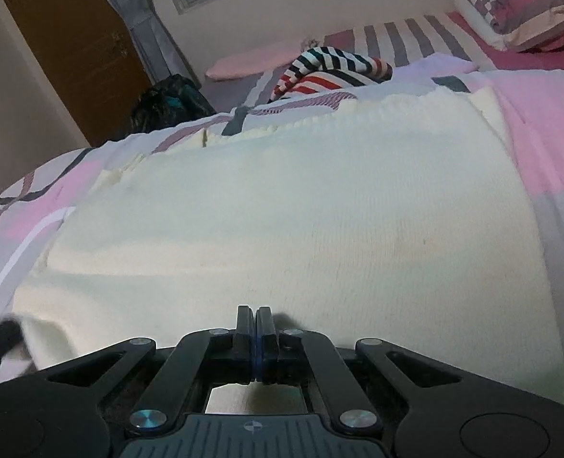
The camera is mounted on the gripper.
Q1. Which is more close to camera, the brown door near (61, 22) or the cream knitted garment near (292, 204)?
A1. The cream knitted garment is closer.

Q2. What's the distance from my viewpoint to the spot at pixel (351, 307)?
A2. 16.5 centimetres or so.

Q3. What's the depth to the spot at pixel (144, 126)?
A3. About 85.4 centimetres from the camera.

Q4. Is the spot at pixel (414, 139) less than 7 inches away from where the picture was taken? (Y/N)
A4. N

